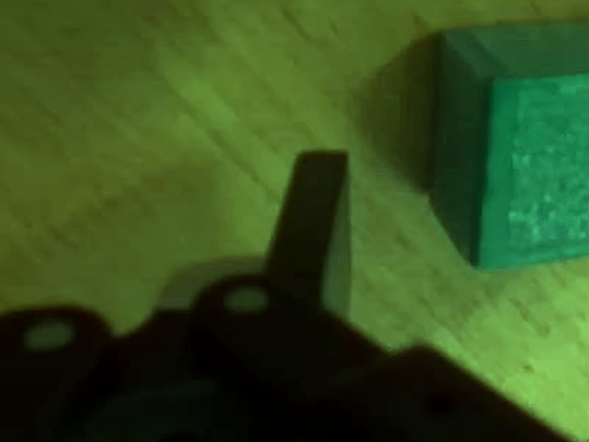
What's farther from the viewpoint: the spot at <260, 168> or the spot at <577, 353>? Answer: The spot at <577, 353>, by depth.
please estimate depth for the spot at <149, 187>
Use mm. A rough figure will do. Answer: The depth is 174 millimeters.
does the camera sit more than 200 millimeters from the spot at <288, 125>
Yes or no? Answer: no
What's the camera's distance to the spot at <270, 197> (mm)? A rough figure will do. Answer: Around 178 millimeters.
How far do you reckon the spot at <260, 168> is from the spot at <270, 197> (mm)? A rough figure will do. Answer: It's about 6 millimeters.
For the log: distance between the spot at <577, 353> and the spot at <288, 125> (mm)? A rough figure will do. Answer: Roughly 76 millimeters.
